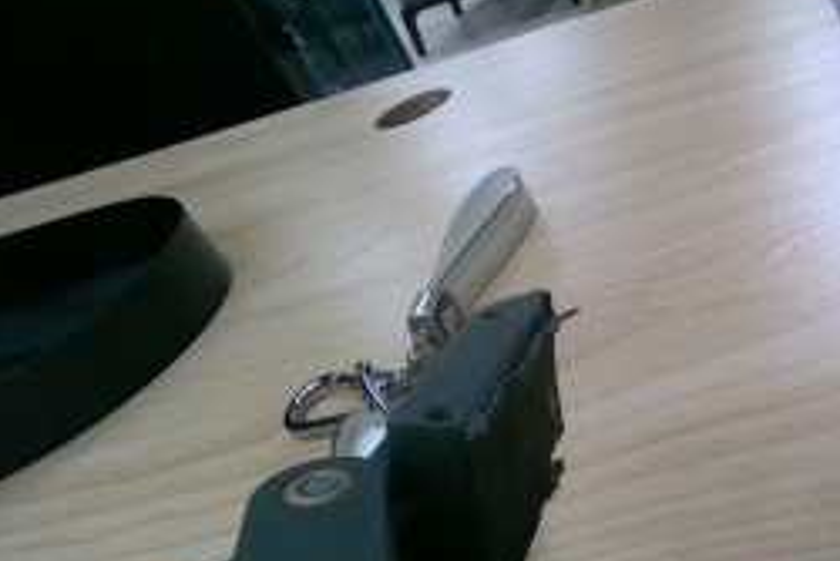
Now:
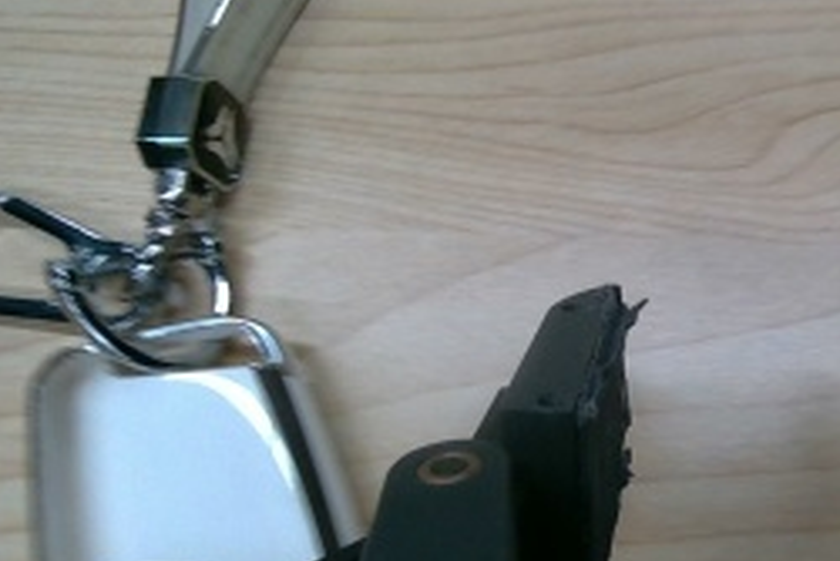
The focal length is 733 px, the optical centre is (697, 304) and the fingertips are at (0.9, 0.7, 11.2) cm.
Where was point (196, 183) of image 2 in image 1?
[434, 340]
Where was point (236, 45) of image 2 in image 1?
[465, 277]
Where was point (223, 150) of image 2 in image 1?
[449, 326]
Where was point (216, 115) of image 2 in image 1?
[447, 307]
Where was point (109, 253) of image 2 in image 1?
[384, 382]
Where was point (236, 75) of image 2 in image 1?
[462, 293]
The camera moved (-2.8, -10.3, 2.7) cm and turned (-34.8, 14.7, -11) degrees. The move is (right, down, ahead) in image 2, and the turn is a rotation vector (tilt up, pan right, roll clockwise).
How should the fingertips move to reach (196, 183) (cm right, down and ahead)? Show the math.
In image 1: (434, 340)
Lens distortion: small
Without the rotation = (434, 340) rotated by (34.8, -14.7, 11) degrees = (147, -294)
Disparity in y = -294 − 183 = -477 px
Pixels from centre = -294 − 304 = -598 px
Depth = (focal length × move down − pixels from centre × move ahead) / disparity = (733 × (-10.3) − (-598) × 2.7) / (-477) = (-7549.9 − (-1614.6)) / (-477) = -5935.3 / (-477) = 12.4 cm
Right of the camera = (x − centre x) × depth / focal length = (196 − 697) × 12.4 / 733 = -8.5 cm
Down from the camera = (y − centre y) × depth / focal length = (183 − 304) × 12.4 / 733 = -2.0 cm
From the fingertips = (right, down, depth) − fingertips = (-8.5, -2.0, 12.4) − (0.9, 0.7, 11.2) = (-9.4, -2.7, 1.2) cm
Between the fingers? no
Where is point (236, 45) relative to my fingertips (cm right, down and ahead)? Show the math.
In image 1: (465, 277)
Lens distortion: small
Without the rotation = (465, 277) rotated by (34.8, -14.7, 11) degrees = (187, -394)
Disparity in y = -394 − 45 = -439 px
Pixels from centre = -394 − 304 = -698 px
Depth = (focal length × move down − pixels from centre × move ahead) / disparity = (733 × (-10.3) − (-698) × 2.7) / (-439) = (-7549.9 − (-1884.6)) / (-439) = -5665.3 / (-439) = 12.9 cm
Right of the camera = (x − centre x) × depth / focal length = (236 − 697) × 12.9 / 733 = -8.1 cm
Down from the camera = (y − centre y) × depth / focal length = (45 − 304) × 12.9 / 733 = -4.6 cm
From the fingertips = (right, down, depth) − fingertips = (-8.1, -4.6, 12.9) − (0.9, 0.7, 11.2) = (-9.0, -5.3, 1.7) cm
Between the fingers? no
